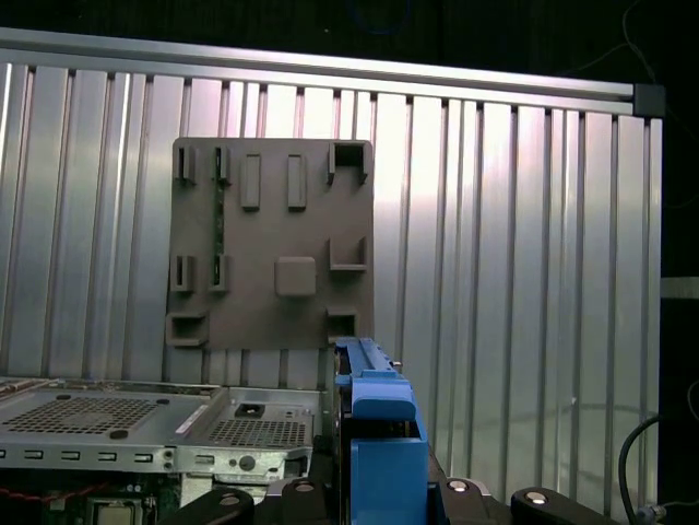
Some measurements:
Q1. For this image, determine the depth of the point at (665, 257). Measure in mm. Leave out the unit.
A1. 1357

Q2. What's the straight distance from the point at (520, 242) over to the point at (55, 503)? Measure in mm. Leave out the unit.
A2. 534

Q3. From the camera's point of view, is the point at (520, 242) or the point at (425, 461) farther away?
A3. point at (520, 242)

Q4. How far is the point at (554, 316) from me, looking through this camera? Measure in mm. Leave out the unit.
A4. 471

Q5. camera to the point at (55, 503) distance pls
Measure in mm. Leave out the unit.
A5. 405

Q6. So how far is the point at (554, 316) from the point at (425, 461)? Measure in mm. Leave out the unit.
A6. 416

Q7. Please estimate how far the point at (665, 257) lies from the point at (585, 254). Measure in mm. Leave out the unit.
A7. 1149

